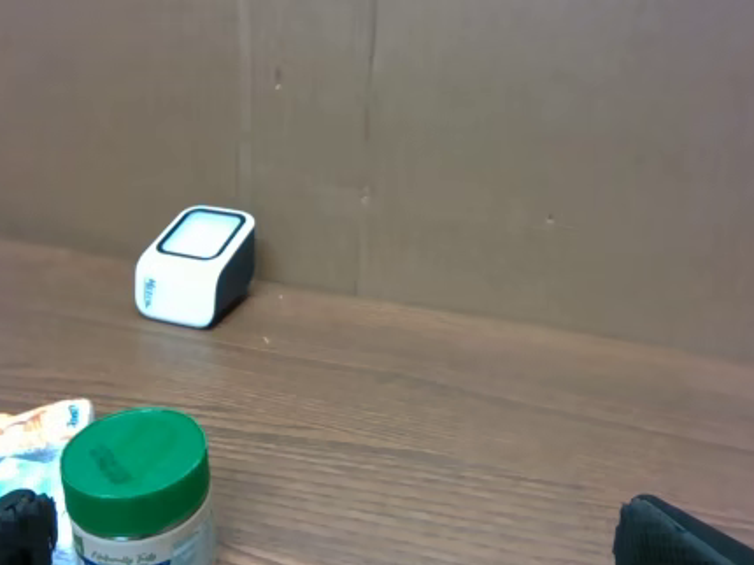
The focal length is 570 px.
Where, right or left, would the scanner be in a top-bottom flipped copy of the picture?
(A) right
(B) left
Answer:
B
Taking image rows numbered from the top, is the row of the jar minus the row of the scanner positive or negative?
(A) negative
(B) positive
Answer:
B
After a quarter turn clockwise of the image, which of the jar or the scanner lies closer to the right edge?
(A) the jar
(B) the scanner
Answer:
B
